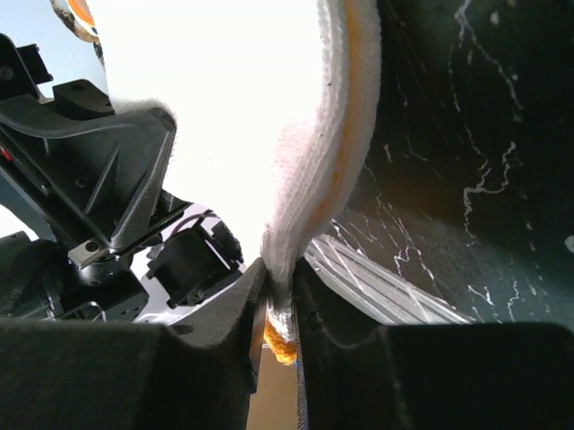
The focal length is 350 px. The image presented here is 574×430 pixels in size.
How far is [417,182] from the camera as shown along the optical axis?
11.0cm

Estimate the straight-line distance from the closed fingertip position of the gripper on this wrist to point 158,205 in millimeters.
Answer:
90

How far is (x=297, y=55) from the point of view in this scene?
0.091 meters

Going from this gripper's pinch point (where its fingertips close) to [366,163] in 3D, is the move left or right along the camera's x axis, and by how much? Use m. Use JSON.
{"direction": "right", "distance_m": 0.032}

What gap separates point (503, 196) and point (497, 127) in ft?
0.067

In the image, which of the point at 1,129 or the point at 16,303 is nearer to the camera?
the point at 1,129

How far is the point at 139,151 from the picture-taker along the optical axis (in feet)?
0.508

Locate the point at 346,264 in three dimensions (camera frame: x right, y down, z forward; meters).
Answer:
(0.048, 0.037, 0.286)

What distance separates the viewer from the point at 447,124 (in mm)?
82

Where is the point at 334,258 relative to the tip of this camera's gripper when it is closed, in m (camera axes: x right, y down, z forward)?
(0.044, 0.015, 0.159)

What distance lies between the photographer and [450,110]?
0.078m

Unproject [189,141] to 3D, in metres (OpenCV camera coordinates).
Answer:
(-0.041, -0.033, 0.148)

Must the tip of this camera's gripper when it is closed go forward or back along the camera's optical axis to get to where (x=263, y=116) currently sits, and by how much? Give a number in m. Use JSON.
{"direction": "back", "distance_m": 0.033}

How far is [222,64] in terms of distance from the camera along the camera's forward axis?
0.117m

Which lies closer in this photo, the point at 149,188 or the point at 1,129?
the point at 149,188

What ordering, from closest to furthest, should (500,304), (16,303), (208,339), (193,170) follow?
(208,339)
(500,304)
(193,170)
(16,303)

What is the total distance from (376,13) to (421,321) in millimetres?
194

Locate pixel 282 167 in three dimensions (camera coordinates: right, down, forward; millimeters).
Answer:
(-2, -17, 116)

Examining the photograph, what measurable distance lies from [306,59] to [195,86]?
6.0cm

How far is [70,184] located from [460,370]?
7.93 inches

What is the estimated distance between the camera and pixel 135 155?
157mm

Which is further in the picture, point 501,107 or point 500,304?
point 500,304

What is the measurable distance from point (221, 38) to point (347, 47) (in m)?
0.048

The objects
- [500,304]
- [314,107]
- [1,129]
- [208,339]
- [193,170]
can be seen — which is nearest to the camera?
[208,339]

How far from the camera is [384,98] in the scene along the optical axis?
0.309ft

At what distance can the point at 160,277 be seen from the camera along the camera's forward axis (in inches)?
16.72
